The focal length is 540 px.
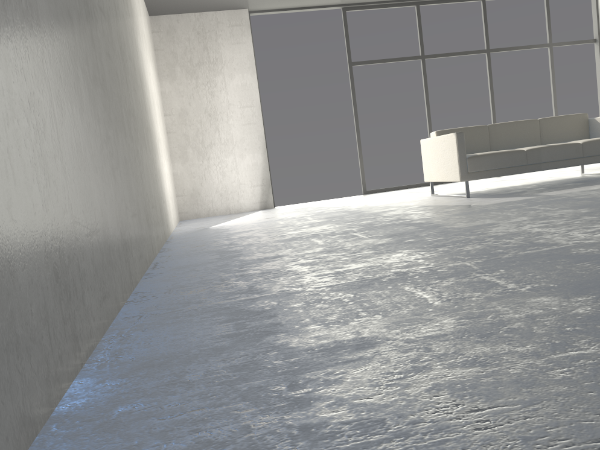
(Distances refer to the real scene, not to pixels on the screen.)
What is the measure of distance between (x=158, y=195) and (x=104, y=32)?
5.91ft

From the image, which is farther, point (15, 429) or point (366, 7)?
point (366, 7)

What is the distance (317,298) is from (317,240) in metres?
1.46

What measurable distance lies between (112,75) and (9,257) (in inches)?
74.0

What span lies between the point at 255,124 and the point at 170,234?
241 cm

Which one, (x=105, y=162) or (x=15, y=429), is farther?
(x=105, y=162)

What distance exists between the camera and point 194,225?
5.58 meters

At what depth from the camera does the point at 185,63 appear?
6.56m

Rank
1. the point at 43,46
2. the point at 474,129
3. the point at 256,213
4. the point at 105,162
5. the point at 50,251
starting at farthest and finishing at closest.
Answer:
the point at 256,213 → the point at 474,129 → the point at 105,162 → the point at 43,46 → the point at 50,251

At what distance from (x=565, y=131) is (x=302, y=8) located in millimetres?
3522

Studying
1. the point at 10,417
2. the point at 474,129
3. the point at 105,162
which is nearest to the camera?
the point at 10,417

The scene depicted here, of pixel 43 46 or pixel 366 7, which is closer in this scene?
pixel 43 46

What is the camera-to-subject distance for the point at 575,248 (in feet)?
6.69

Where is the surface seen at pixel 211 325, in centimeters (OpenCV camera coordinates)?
(-26, 30, 160)

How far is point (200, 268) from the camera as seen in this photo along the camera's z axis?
2708mm

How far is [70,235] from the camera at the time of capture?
1.43m

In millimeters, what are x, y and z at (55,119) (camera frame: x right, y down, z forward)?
(-657, -283, 1436)

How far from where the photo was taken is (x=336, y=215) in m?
4.70

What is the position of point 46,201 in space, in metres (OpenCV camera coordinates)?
(-0.59, -0.06, 1.25)

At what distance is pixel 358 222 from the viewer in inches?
153

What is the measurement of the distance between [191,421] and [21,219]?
0.52 meters

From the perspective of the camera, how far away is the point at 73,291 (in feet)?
4.52

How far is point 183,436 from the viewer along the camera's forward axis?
914 millimetres
